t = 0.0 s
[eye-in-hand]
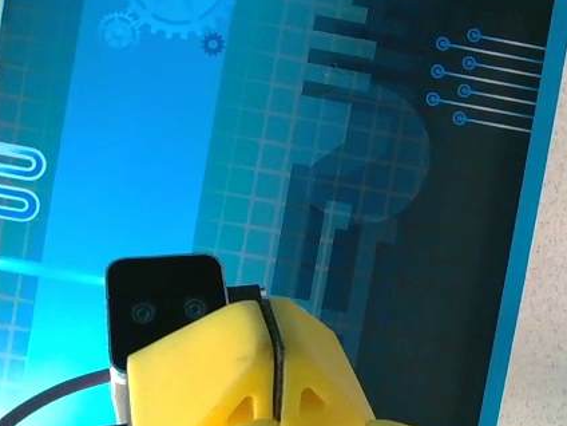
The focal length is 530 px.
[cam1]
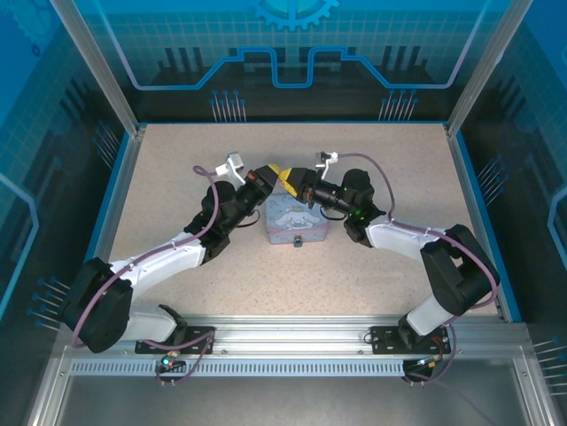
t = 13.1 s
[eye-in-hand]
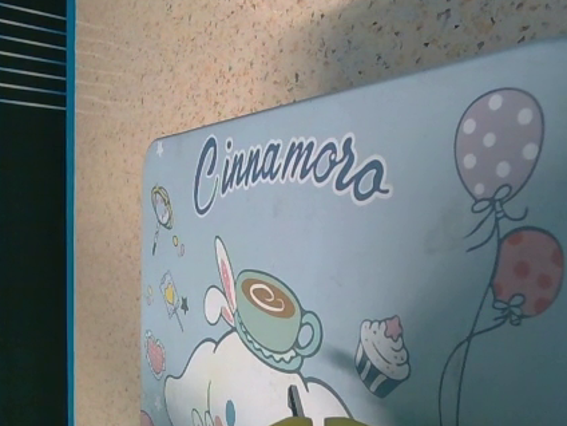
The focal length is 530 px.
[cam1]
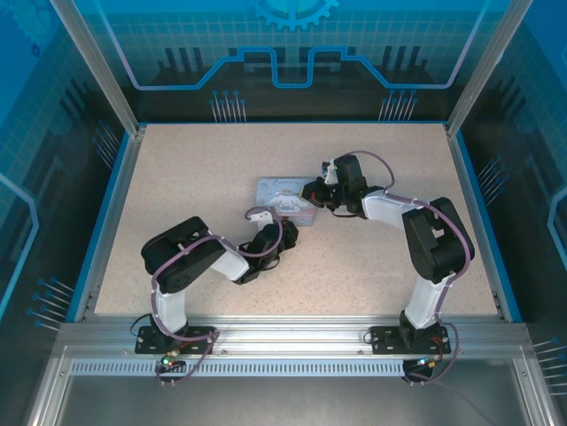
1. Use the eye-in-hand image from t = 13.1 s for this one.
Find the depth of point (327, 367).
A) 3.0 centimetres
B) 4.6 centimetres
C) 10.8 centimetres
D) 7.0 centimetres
C) 10.8 centimetres
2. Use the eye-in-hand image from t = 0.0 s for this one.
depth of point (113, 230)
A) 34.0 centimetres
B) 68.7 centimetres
B) 68.7 centimetres
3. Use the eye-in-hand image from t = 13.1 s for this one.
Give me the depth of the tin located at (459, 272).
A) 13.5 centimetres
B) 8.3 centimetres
B) 8.3 centimetres
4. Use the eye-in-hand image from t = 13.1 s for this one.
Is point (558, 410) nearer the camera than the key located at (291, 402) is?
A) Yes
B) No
A) Yes
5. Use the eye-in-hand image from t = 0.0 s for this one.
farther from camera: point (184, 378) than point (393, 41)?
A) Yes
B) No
B) No
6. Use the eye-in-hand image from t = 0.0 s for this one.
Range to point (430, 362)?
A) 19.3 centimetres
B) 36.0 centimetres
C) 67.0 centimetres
C) 67.0 centimetres
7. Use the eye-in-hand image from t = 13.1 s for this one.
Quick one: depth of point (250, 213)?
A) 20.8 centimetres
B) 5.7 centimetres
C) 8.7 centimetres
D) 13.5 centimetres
D) 13.5 centimetres
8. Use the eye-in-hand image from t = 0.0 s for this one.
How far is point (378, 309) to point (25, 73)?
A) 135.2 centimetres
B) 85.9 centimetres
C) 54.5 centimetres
C) 54.5 centimetres
